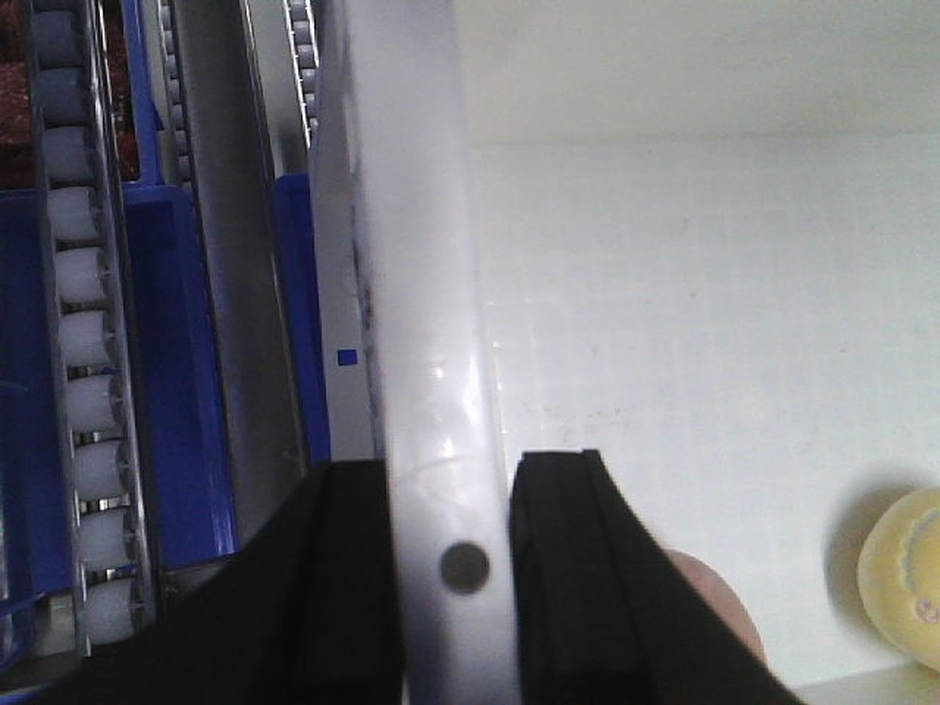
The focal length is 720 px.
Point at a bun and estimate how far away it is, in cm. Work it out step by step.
Position in the image: (905, 580)
Edges: (898, 500), (898, 649)
Apparent span = 649 − 500 = 149 px
Actual span ≈ 6.4 cm
Distance = focal length × actual span ÷ apparent span = 720 × 6.4 ÷ 149 = 30.9 cm
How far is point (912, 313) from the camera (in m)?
0.372
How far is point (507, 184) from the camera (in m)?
0.334
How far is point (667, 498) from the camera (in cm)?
33.0
